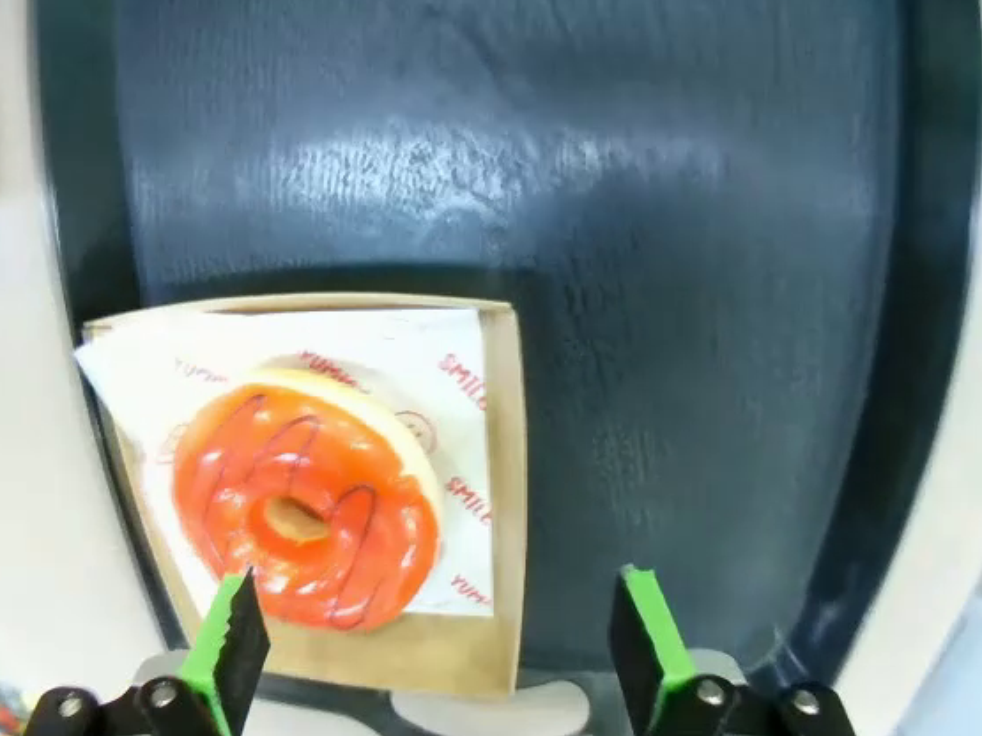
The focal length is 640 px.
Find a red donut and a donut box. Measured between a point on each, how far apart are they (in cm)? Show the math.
Red donut: pixel (372, 485), depth ≈ 18.6 cm
Donut box: pixel (510, 505), depth ≈ 18.6 cm
Gap in the image plane ≈ 4.1 cm
Depth gap = 18.6 - 18.6 = 0.0 cm
Straight-line distance = √(gap in the image plane² + depth gap²) = √(4.1² + 0.0²) = 4.1 cm
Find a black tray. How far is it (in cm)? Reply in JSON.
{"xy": [706, 237], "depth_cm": 17.2}
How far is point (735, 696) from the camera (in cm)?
9.2
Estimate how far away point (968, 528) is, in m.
0.20
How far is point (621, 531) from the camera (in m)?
0.22
